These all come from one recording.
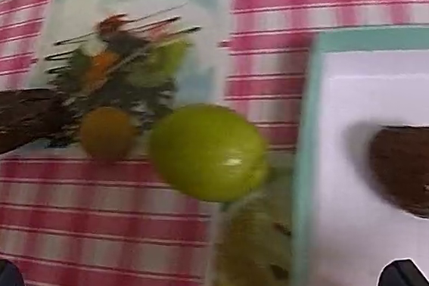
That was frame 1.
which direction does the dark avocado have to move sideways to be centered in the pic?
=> Right
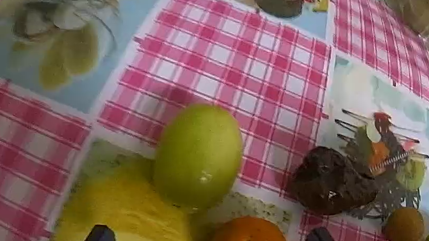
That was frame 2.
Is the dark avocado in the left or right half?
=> Right
